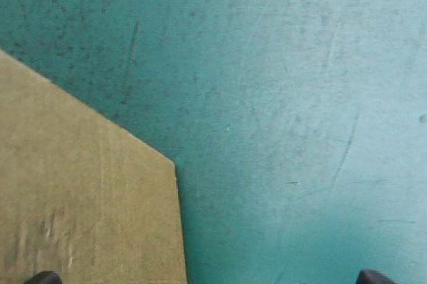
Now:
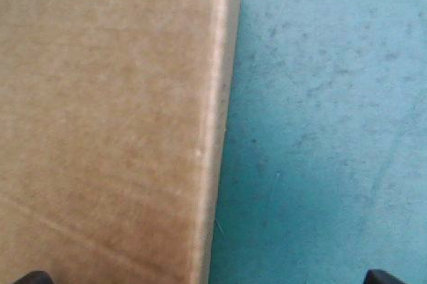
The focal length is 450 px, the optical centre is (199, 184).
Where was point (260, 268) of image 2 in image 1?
[319, 102]
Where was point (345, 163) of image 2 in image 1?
[398, 14]
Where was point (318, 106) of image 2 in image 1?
out of view
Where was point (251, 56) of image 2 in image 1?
out of view
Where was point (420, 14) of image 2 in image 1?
out of view
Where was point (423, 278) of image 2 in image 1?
out of view
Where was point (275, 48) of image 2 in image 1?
out of view
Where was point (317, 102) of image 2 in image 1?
out of view
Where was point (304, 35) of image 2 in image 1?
out of view
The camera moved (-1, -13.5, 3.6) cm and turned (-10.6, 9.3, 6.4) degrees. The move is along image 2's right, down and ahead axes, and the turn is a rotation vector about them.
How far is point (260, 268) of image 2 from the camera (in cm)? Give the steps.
In image 1: (319, 102)
Lens distortion: small
Corrected for the turn = (319, 102) rotated by (10.6, -9.3, -6.4) degrees = (233, 6)
Shift in y = 6 - 268 = -262 px
Pixels from centre = 6 - 184 = -178 px
Depth = (focal length × move down - pixels from centre × move ahead) / shift = (450 × (-13.5) - (-178) × 3.6) / (-262) = (-6075 - (-640.8)) / (-262) = -5434.2 / (-262) = 20.7 cm
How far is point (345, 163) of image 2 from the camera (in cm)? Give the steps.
In image 1: (398, 14)
Lens distortion: small
Corrected for the turn = (398, 14) rotated by (10.6, -9.3, -6.4) degrees = (305, -95)
Shift in y = -95 - 163 = -258 px
Pixels from centre = -95 - 184 = -279 px
Depth = (focal length × move down - pixels from centre × move ahead) / shift = (450 × (-13.5) - (-279) × 3.6) / (-258) = (-6075 - (-1004.4)) / (-258) = -5070.6 / (-258) = 19.7 cm
